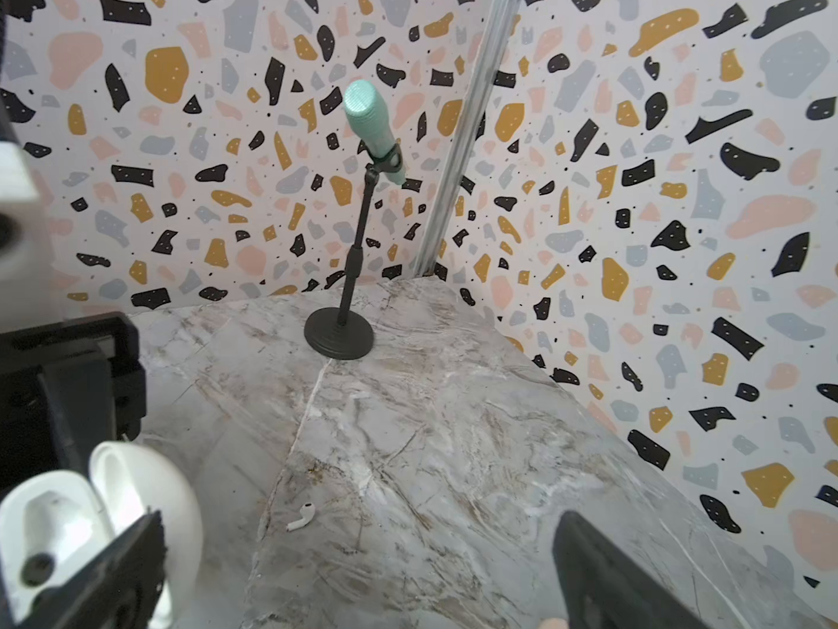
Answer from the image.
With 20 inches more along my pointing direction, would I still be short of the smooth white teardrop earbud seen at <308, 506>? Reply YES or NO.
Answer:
NO
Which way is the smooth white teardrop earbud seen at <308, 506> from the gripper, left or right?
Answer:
Left
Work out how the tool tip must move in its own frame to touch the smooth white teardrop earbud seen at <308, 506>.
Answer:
Left 2.0 inches, down 10.5 inches and forward 8.5 inches
